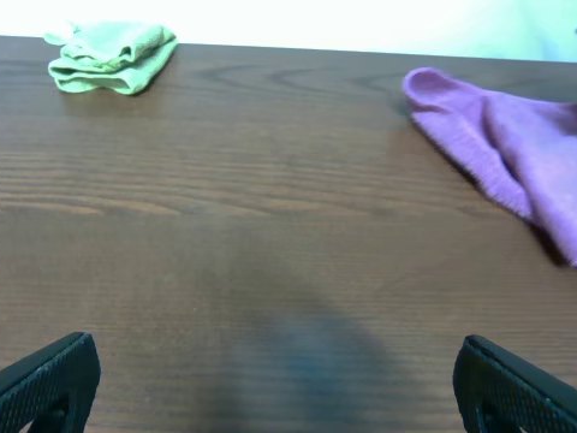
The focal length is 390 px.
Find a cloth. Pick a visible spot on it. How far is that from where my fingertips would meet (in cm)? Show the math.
Where the fingertips would meet: pixel (269, 355), depth ≈ 9.5 cm
Cloth: pixel (114, 53), depth ≈ 42.8 cm
Ahead = object depth - fingertip depth = 42.8 - 9.5 = 33.3 cm
Right of the fingertips ≈ -17.4 cm
Down from the fingertips ≈ -21.5 cm
Straight-line distance = √(ahead² + right² + down²) = √(33.3² + (-17.4)² + (-21.5)²) = 43.3 cm
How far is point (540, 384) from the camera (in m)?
0.068
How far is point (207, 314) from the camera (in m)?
0.256
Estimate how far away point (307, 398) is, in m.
0.222
